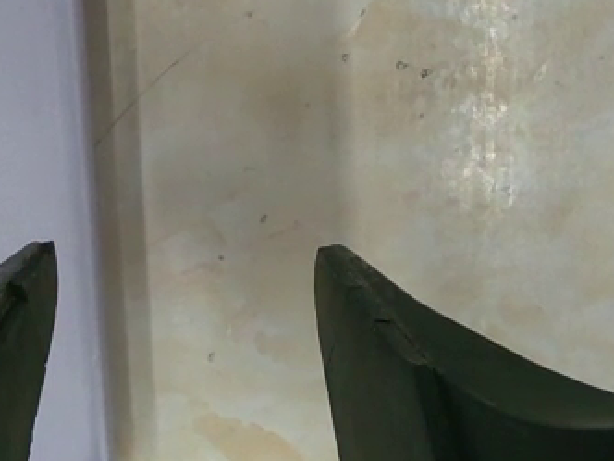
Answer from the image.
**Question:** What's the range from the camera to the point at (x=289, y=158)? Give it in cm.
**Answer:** 17.1 centimeters.

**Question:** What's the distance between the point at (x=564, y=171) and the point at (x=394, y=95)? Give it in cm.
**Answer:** 4.3 centimeters.

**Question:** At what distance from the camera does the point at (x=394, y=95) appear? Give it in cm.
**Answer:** 16.7 centimeters.

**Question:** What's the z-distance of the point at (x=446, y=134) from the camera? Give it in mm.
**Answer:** 170 millimeters.

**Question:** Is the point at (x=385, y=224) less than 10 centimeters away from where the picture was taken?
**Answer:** No.

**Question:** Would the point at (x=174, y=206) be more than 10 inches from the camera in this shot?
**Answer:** No.

